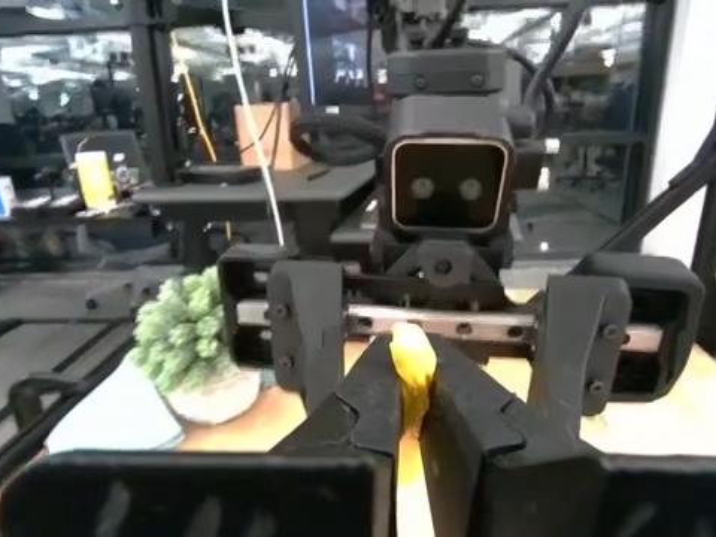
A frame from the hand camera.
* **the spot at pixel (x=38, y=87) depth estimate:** 3.4 meters
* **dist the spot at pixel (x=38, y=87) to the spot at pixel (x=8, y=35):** 0.4 meters
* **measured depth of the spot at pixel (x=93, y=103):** 3.4 meters
